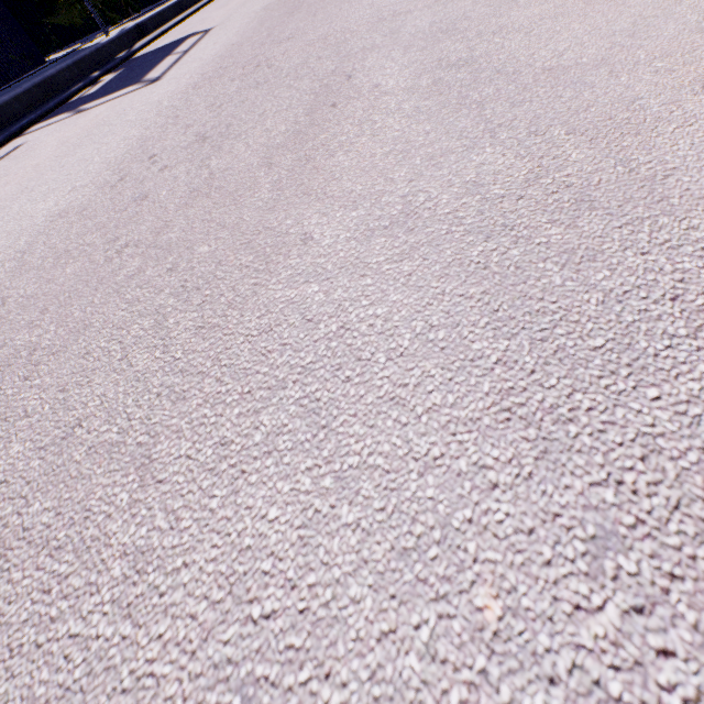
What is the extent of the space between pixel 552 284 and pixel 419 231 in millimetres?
353

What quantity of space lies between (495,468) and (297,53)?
3102 millimetres

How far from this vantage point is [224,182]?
4.80 feet

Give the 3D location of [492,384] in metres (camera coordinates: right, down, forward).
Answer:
(0.24, 0.05, 0.60)

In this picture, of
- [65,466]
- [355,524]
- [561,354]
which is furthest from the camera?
[65,466]

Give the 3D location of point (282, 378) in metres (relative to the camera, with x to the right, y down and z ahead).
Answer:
(-0.15, 0.06, 0.73)

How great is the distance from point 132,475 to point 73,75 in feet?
23.7

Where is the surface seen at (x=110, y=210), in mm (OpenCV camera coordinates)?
(-1130, -662, 1647)

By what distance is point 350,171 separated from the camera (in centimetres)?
120

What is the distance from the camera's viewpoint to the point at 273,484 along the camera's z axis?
1.96ft

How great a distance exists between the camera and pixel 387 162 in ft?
3.83

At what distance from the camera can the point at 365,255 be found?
902 mm

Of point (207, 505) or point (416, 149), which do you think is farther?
point (416, 149)

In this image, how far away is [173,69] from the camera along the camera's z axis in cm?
370

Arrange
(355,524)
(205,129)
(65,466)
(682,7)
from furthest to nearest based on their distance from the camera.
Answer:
1. (205,129)
2. (682,7)
3. (65,466)
4. (355,524)

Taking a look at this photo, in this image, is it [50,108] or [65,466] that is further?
[50,108]

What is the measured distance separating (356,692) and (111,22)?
869 inches

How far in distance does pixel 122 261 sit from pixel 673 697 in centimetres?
163

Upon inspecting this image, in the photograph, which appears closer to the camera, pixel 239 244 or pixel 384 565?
pixel 384 565

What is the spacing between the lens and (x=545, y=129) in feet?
3.34

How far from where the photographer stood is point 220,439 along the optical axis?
0.69 metres

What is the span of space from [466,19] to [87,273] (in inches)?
87.9

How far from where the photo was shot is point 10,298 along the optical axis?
1.37 metres
